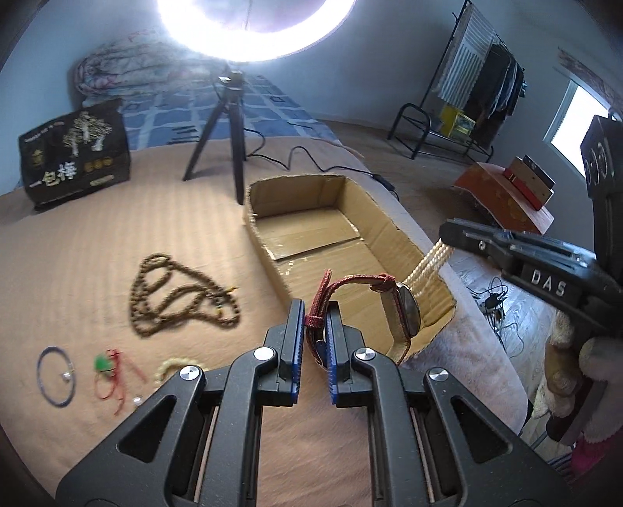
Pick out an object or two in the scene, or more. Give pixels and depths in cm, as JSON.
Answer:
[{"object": "quilted bed", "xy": [269, 112], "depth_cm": 71.0}, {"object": "clothes rack", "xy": [482, 77], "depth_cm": 125.5}]

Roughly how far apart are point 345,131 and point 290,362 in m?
1.823

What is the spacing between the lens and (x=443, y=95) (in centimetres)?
138.5

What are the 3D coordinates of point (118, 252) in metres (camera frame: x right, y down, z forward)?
(-0.255, 0.008, 0.238)

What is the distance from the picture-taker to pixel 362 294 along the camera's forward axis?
292 millimetres

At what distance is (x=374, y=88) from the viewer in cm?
161.4

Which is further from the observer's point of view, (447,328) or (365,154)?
(365,154)

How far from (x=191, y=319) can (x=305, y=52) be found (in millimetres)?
1711

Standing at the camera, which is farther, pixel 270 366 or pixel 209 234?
pixel 209 234

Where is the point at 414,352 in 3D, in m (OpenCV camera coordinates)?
(0.094, 0.098, 0.192)

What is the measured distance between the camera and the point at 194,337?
0.209 metres

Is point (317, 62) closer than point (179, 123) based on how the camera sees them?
No

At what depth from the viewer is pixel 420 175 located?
4.839 feet

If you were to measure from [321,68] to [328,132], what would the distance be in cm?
114.4

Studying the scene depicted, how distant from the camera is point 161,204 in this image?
313 millimetres

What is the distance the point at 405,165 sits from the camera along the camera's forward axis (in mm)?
1497

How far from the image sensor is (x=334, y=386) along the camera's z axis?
68 millimetres

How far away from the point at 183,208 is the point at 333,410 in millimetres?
331
